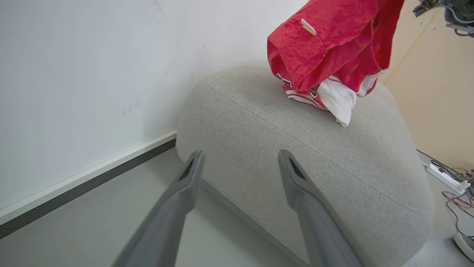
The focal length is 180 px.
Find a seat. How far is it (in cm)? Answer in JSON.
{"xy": [333, 155], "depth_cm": 31.5}
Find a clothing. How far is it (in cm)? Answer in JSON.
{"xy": [326, 55], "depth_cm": 31.5}
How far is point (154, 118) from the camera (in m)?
0.536
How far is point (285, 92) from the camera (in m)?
0.403
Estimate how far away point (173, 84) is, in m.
0.522
